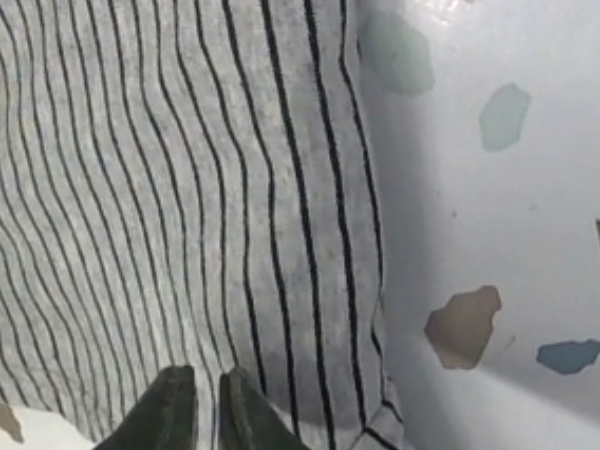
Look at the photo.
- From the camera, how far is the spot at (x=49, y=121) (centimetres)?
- 17.9 cm.
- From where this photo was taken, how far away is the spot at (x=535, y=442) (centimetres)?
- 16.0 cm.
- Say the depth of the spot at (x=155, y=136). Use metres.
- 0.167 m.
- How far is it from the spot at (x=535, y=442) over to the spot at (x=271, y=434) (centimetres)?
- 7.2 cm.
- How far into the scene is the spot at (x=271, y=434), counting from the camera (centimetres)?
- 10.8 cm.
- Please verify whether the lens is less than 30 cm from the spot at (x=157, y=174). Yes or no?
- Yes.
